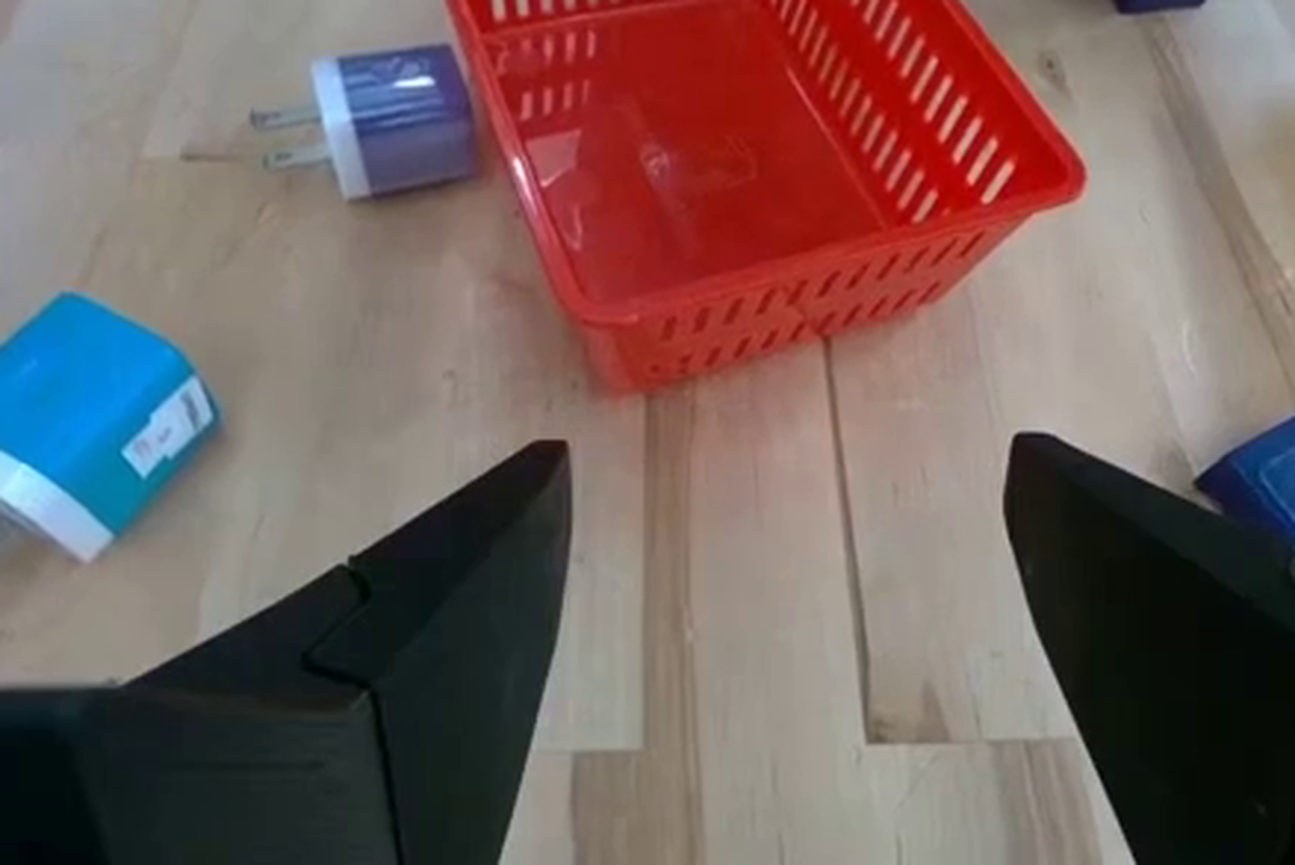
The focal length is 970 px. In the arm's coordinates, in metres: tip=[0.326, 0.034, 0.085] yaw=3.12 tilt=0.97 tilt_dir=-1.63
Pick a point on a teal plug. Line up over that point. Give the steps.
Teal plug: at (48, 429)
Where the gripper would land: (745, 705)
Offset right in the image ≈ -0.130 m
Offset up in the image ≈ 0.035 m
Image right, in the arm's axes = (cos(yaw), sin(yaw)) = (cos(3.12), sin(3.12)) = (-1.000, 0.022)
Image up, in the arm's axes = (-sin(yaw), cos(yaw)) = (-0.022, -1.000)
Move = offset right × image right + offset up × image up = -0.130 × (-1.000, 0.022) + 0.035 × (-0.022, -1.000) = (0.129, -0.038) m
Target = tip + move = (0.326, 0.034) + (0.129, -0.038) = (0.455, -0.004) m
Length of the move = √(0.129² + (-0.038)²) = 0.134 m
Lined up before the move (within 0.02 m)? 0.134 ≥ 0.02, so no
